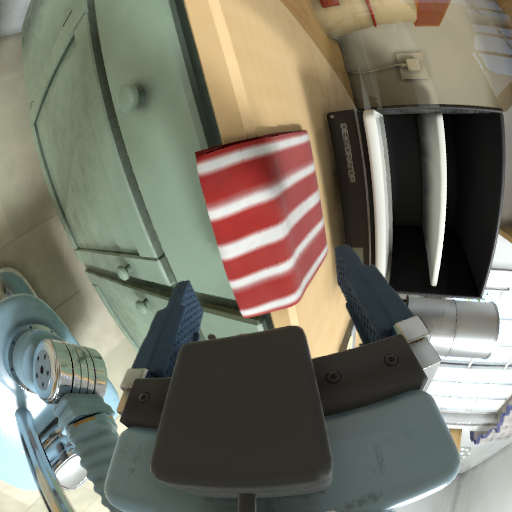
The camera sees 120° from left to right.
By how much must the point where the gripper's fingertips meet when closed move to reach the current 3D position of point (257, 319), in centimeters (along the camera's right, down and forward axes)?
(-0.4, 6.7, 15.7)

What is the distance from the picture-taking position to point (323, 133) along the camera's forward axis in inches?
12.46

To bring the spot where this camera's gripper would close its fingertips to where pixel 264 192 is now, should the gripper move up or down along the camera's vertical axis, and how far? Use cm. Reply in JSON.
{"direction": "up", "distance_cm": 6.5}

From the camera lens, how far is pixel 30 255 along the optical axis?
0.608 meters

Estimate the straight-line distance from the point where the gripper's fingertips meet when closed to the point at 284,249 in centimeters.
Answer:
5.6

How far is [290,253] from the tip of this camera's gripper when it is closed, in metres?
0.063

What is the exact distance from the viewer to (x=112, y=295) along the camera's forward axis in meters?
0.665

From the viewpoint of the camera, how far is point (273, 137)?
0.569 feet

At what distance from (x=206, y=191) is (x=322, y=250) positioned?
0.548 feet

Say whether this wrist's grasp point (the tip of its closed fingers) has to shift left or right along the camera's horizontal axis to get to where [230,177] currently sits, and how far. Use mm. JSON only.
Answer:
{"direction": "left", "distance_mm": 24}

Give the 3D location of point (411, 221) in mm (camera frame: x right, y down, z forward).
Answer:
(455, -101, 610)

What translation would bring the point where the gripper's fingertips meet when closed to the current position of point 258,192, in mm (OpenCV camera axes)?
(-4, -64, 22)

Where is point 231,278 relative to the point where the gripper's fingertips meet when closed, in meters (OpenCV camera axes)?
(-0.026, 0.002, 0.047)

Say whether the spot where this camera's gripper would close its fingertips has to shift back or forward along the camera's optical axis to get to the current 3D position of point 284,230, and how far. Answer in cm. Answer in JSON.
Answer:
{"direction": "forward", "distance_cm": 4.3}

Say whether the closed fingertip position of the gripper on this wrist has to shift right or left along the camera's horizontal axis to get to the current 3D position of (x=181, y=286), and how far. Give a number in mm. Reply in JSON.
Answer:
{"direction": "left", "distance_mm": 53}

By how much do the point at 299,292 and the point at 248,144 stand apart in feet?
0.464

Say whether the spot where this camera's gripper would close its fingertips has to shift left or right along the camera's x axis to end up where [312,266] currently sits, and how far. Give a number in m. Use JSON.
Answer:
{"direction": "right", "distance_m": 0.055}

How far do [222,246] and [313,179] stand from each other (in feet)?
0.431

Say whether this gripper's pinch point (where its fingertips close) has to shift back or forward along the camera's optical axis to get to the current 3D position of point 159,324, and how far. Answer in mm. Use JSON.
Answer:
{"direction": "back", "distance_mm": 40}

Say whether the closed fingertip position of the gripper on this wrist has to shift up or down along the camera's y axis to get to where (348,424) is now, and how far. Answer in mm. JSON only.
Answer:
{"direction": "down", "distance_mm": 24}
